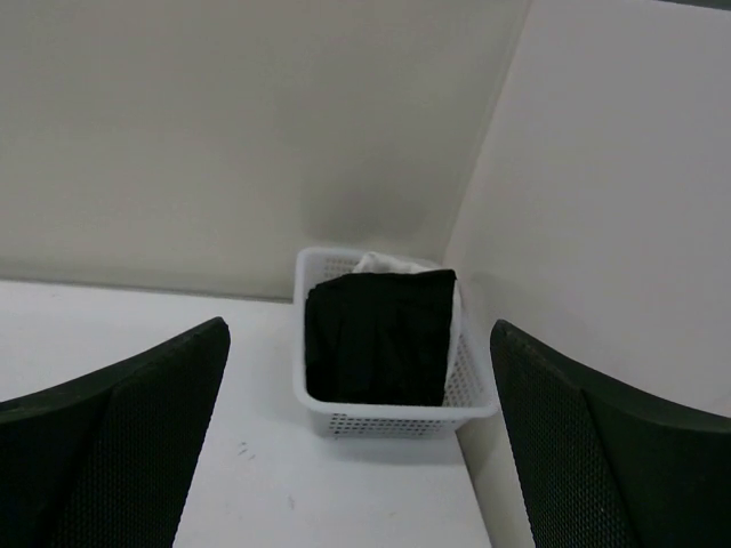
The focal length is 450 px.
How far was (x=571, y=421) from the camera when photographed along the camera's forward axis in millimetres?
86

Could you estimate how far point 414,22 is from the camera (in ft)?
1.88

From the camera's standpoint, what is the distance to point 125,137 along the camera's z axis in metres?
0.62

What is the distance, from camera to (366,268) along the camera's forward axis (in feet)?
2.55

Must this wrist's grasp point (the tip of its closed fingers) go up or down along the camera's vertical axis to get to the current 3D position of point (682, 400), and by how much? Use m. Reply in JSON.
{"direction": "down", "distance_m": 0.078}

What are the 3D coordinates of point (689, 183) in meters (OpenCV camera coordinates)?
(0.242, -0.068, 0.342)

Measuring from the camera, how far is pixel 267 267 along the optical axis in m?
0.79

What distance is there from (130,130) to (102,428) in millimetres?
642

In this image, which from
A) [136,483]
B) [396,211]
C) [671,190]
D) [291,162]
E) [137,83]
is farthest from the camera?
[396,211]

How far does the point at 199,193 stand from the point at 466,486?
0.56 metres

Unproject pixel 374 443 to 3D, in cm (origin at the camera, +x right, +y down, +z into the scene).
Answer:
(-0.2, 23.1, 59.7)

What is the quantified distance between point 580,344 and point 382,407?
226 millimetres

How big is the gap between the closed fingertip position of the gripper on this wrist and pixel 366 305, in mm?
540

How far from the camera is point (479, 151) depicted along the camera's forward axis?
70.1 centimetres

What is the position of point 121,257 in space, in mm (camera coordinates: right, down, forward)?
(-420, -22, 736)

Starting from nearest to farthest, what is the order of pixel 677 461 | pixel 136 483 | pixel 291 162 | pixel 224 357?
pixel 677 461 < pixel 136 483 < pixel 224 357 < pixel 291 162

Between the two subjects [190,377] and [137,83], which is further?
[137,83]

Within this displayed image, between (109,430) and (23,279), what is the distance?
2.756 ft

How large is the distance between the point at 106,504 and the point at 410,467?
0.55m

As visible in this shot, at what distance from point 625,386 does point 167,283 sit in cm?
80.5

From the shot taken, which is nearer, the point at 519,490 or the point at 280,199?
the point at 519,490

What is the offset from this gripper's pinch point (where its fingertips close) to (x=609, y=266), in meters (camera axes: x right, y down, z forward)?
(0.225, -0.023, 0.268)

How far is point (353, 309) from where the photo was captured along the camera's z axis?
682mm

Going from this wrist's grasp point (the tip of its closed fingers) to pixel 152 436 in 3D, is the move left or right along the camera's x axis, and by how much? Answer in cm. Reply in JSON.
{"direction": "left", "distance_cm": 4.3}

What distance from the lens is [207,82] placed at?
1.923ft

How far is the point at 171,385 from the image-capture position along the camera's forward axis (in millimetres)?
107

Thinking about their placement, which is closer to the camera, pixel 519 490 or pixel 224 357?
pixel 224 357
